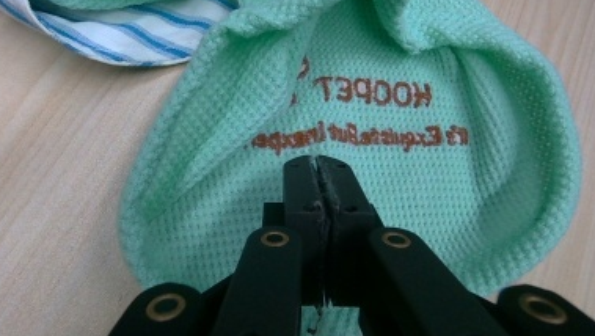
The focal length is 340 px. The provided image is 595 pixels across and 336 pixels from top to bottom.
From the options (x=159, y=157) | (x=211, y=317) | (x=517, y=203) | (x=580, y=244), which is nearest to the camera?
(x=211, y=317)

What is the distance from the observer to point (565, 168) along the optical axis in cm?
11.2

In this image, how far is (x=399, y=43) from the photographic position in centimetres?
11.4

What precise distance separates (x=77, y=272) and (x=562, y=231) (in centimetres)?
16.0

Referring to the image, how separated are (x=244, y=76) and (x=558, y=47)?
14.8 centimetres

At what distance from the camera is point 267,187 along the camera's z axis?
9.4cm

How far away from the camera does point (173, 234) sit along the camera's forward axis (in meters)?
0.087

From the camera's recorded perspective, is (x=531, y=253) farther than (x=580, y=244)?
No

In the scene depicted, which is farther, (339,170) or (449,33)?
(449,33)

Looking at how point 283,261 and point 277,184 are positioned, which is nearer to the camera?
point 283,261

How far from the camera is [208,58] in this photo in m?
0.094

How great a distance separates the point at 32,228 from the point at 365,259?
95 millimetres

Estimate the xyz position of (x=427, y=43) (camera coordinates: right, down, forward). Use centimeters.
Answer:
(4.4, -4.2, 11.5)

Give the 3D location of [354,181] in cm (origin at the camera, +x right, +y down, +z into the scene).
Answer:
(1.4, 0.3, 8.8)

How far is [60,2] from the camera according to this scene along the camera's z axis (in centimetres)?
10.7

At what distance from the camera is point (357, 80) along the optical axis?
10.7 centimetres

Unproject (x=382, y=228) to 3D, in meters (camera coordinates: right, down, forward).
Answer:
(0.018, 0.013, 0.074)

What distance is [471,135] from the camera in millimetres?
115

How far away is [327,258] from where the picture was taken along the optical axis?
7.8cm

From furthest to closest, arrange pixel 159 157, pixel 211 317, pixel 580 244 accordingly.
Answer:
pixel 580 244 → pixel 159 157 → pixel 211 317

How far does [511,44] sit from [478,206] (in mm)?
53

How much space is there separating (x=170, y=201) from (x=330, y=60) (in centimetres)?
6.4

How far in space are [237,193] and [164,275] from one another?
28 mm
